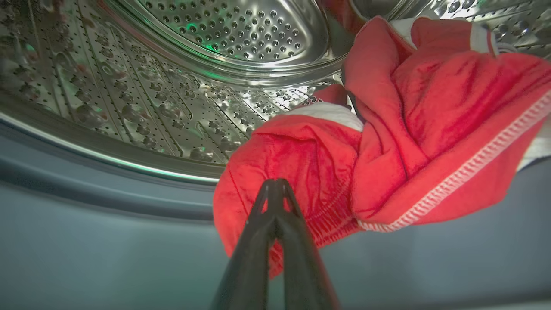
The distance of the surface at (65, 155) from the surface at (46, 237) is about 2.0 in.
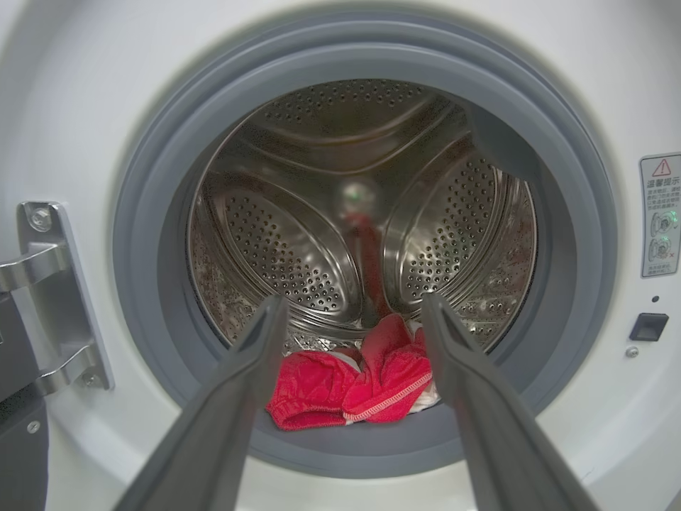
The distance of the surface at (629, 157) from the perforated steel drum @ (296, 242) is about 18.1 in.
